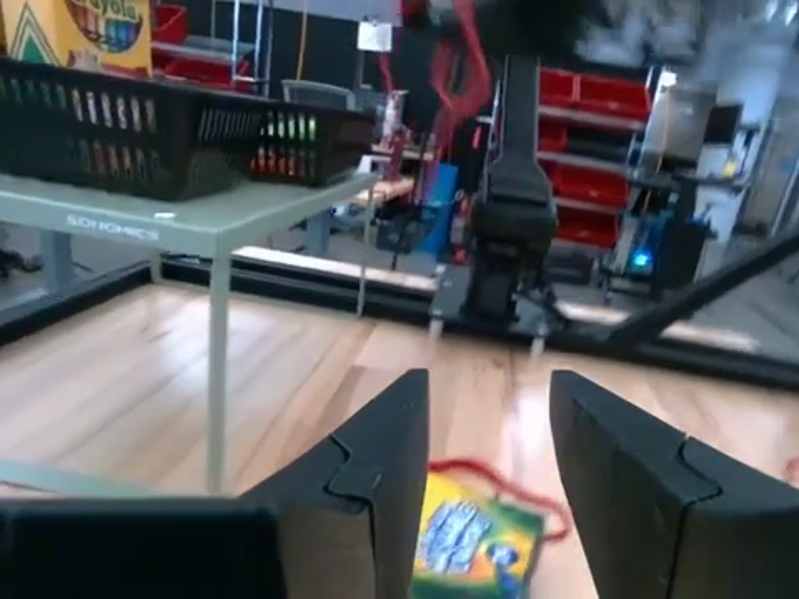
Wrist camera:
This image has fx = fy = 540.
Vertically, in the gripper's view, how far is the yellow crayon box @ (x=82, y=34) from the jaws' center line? Up by 9.1 centimeters
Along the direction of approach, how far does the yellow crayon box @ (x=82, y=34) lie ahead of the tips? 19.6 centimeters
